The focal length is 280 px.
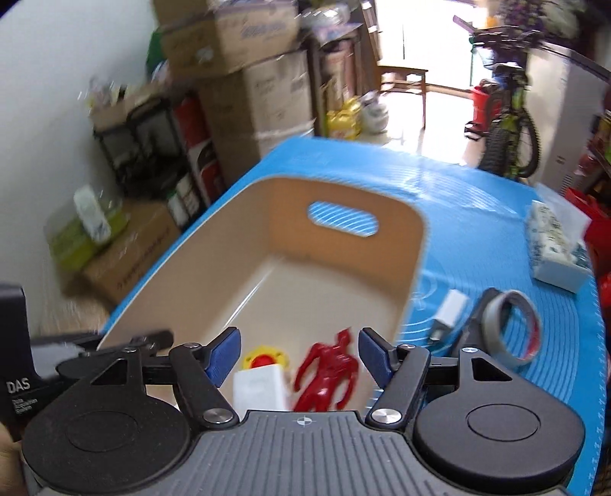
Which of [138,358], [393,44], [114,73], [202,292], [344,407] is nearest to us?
[138,358]

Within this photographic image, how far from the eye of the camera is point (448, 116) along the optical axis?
1864 millimetres

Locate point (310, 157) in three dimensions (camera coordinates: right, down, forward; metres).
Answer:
(0.014, -0.242, 0.584)

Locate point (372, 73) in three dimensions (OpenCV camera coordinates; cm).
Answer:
(46.9, -134.3, 157.5)

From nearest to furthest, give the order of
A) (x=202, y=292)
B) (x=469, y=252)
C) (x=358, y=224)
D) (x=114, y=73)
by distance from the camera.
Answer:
(x=202, y=292)
(x=469, y=252)
(x=358, y=224)
(x=114, y=73)

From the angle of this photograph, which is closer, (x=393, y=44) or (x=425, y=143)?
(x=425, y=143)

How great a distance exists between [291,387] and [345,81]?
1.833 meters

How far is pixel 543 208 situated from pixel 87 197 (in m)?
1.210

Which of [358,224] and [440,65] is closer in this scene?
[358,224]

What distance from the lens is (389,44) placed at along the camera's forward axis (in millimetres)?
2149

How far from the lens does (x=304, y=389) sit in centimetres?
25.2

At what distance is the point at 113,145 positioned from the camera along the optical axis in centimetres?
96.3

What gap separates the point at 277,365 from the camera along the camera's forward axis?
237 millimetres

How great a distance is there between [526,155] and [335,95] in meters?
1.111

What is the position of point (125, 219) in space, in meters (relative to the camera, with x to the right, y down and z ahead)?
(-0.659, -0.187, 0.894)

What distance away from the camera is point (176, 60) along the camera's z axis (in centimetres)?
70.5

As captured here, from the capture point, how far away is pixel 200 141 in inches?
41.36

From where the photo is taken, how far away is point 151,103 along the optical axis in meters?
0.791

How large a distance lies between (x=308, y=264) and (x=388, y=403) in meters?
0.321

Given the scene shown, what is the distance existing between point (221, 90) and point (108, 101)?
438mm

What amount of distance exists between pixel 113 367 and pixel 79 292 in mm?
1171

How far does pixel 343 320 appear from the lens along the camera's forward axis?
0.324 metres

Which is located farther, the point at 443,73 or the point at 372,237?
the point at 443,73
